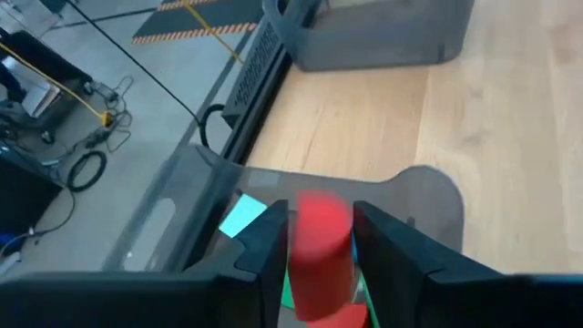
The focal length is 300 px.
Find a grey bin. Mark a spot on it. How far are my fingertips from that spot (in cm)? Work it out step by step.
Where the fingertips would meet: at (321, 219), depth ~ 11.0 cm
Grey bin: at (381, 33), depth ~ 27.5 cm
Forward = object depth - fingertip depth = 27.5 - 11.0 = 16.5 cm
Right of the fingertips ~ 7.2 cm
Down from the fingertips ~ -14.5 cm
Total distance = sqrt(forward**2 + right**2 + down**2) = sqrt(16.5**2 + 7.2**2 + (-14.5)**2) = 23.1 cm
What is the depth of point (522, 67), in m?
0.26
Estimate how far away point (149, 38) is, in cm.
265.0
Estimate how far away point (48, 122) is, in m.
2.21
